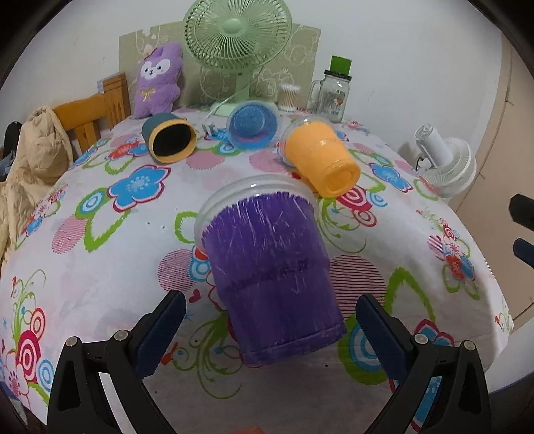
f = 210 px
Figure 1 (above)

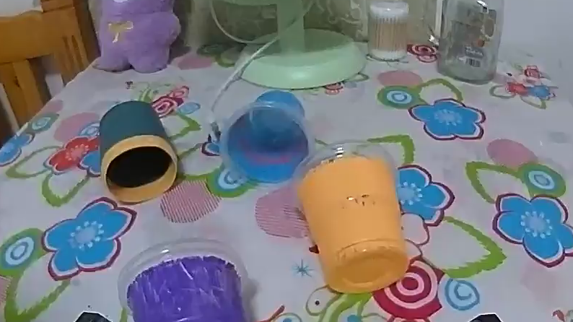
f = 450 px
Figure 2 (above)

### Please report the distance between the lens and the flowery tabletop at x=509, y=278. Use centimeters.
It's roughly 28.1 cm from the lens.

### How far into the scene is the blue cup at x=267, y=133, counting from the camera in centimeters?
Estimated at 38.8 cm.

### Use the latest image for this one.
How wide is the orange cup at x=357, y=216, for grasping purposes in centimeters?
6.2 cm, roughly.

